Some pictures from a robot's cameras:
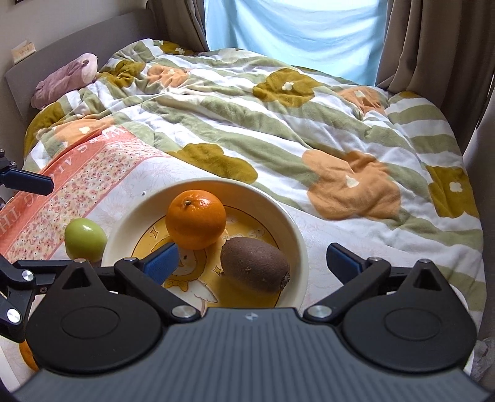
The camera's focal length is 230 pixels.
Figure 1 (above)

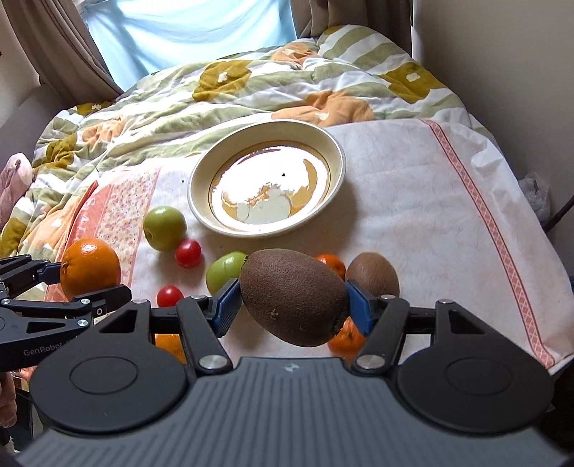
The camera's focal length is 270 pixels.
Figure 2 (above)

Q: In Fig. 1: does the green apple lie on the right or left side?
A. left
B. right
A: A
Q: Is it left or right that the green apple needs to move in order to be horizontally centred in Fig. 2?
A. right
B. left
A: A
